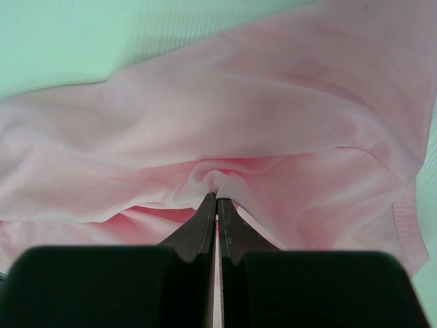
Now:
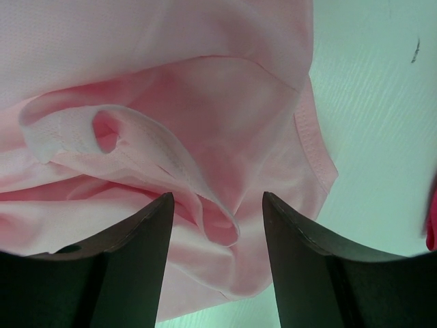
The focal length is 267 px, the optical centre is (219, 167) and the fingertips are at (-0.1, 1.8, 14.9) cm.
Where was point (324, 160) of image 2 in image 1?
[416, 242]
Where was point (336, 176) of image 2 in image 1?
[427, 259]
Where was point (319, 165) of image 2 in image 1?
[410, 246]
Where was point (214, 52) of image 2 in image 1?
[340, 145]
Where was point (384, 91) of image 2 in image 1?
out of view
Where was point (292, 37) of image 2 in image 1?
[407, 139]
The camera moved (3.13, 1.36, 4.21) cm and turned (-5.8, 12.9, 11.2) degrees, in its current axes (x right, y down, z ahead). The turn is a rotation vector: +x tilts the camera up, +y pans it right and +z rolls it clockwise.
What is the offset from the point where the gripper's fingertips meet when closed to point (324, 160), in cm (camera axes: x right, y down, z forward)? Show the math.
In image 1: (416, 242)
Lens distortion: small
With the camera's turn undone = (416, 242) rotated by (5.8, -12.9, -11.2) degrees = (340, 178)
Shift in y = 178 - 160 = 18 px
Pixels from centre = 178 - 167 = 11 px
Depth = (focal length * move down - pixels from centre * move ahead) / shift = (267 * 1.36 - 11 * 4.21) / 18 = (363.12 - 46.31) / 18 = 316.81 / 18 = 17.6 cm
Right of the camera = (x - centre x) * depth / focal length = (324 - 219) * 17.6 / 267 = 6.9 cm
Down from the camera = (y - centre y) * depth / focal length = (160 - 167) * 17.6 / 267 = -0.5 cm
Offset = (right, down, depth) - fingertips = (6.9, -0.5, 17.6) - (-0.1, 1.8, 14.9) = (7.0, -2.3, 2.7) cm
Between the fingers? no
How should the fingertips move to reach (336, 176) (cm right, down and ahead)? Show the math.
In image 1: (427, 259)
Lens distortion: small, but the shift is too small to rely on once the turn is undone
Depth by eye: about 18.1 cm
Right of the camera = (x - centre x) * depth / focal length = (336 - 219) * 18.1 / 267 = 7.9 cm
Down from the camera = (y - centre y) * depth / focal length = (176 - 167) * 18.1 / 267 = 0.6 cm
Offset = (right, down, depth) - fingertips = (7.9, 0.6, 18.1) - (-0.1, 1.8, 14.9) = (8.0, -1.2, 3.2) cm
Between the fingers? no
